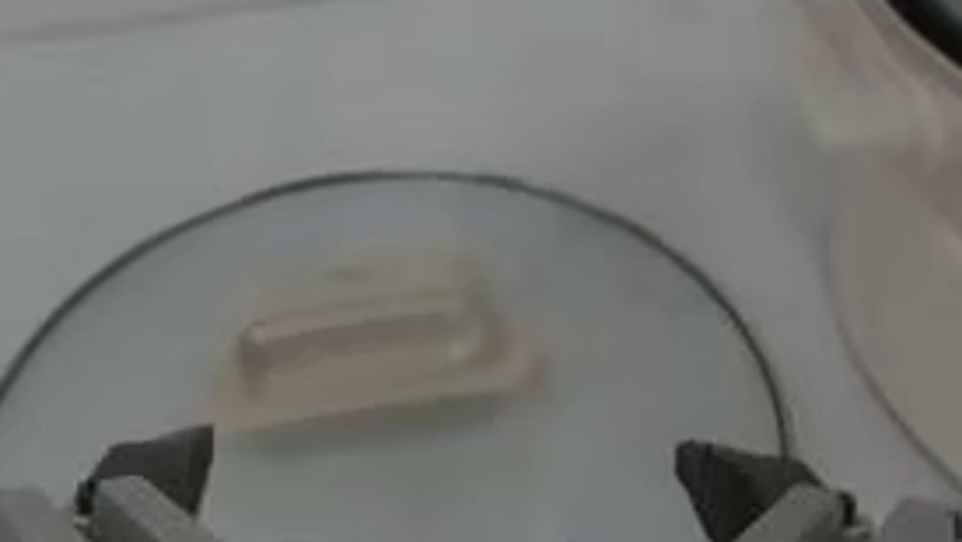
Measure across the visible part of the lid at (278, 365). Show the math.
True size ≈ 27.2 cm
Edges: (15, 365), (764, 365)
Apparent size = 764 - 15 = 749 px
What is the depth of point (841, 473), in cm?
36.1
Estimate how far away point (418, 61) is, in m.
0.58
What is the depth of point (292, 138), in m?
0.53
